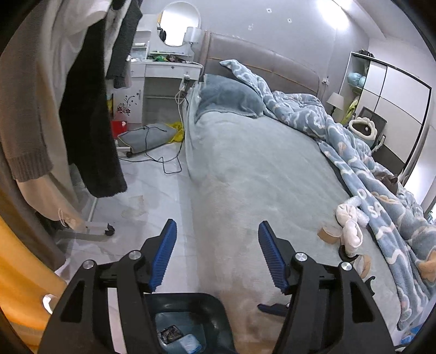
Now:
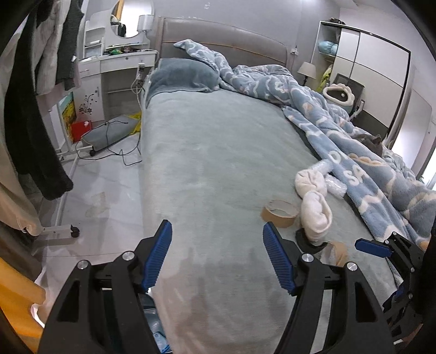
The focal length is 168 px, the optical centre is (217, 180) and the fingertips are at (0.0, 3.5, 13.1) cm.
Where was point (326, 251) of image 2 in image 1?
[356, 261]
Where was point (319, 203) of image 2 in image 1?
[355, 228]
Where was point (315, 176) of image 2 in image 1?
[351, 209]
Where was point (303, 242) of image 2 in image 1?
[342, 254]
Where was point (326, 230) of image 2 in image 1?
[358, 247]
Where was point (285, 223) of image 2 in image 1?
[333, 241]
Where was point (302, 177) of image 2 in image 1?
[342, 209]
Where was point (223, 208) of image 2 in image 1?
[295, 228]
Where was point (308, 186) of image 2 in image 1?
[346, 216]
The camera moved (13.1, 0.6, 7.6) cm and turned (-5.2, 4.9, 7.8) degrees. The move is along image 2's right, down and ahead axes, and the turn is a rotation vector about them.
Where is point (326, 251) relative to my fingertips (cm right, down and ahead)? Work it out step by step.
Match in image 1: (356, 261)
Lens distortion: too large to triangulate
Depth by eye ≈ 18.5 cm
Right of the camera ≈ 15.6 cm
Down from the camera ≈ 10.1 cm
Offset = (right, down, depth) - fingertips = (15.6, 10.1, 18.5) - (0.0, 3.5, 13.1) = (15.6, 6.6, 5.4) cm
Between the fingers? no
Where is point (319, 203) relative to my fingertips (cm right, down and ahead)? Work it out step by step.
Match in image 1: (355, 228)
Lens distortion: too large to triangulate
Depth by eye ≈ 20.3 cm
Right of the camera ≈ 14.4 cm
Down from the camera ≈ 3.3 cm
Offset = (right, down, depth) - fingertips = (14.4, 3.3, 20.3) - (0.0, 3.5, 13.1) = (14.4, -0.2, 7.2) cm
Between the fingers? no
